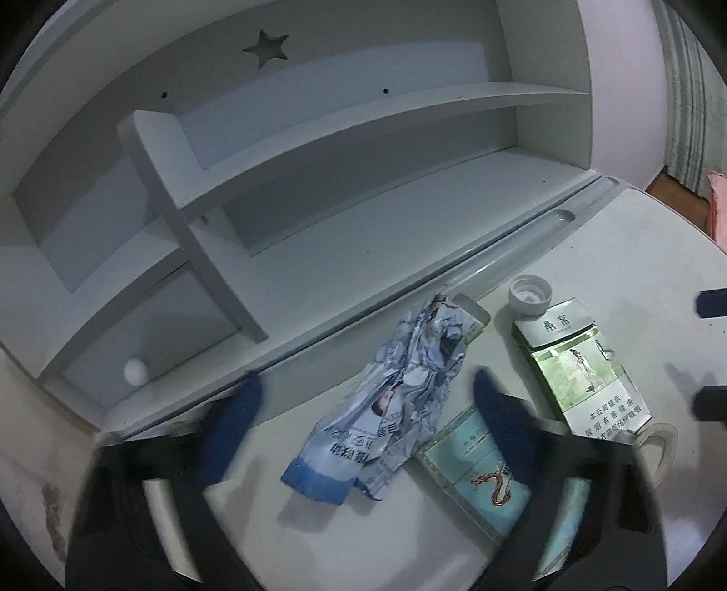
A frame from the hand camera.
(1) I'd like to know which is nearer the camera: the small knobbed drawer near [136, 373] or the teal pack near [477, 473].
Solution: The teal pack is closer to the camera.
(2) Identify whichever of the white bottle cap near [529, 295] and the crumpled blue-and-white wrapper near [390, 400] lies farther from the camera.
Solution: The white bottle cap is the farther one.
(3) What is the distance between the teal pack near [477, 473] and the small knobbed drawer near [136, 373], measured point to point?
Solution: Around 25.9 cm, point to point.
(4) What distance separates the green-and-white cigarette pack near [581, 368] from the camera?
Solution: 12.0 cm.
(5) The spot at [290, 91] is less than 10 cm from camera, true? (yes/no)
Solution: No.
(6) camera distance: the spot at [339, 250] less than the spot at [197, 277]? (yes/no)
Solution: No.
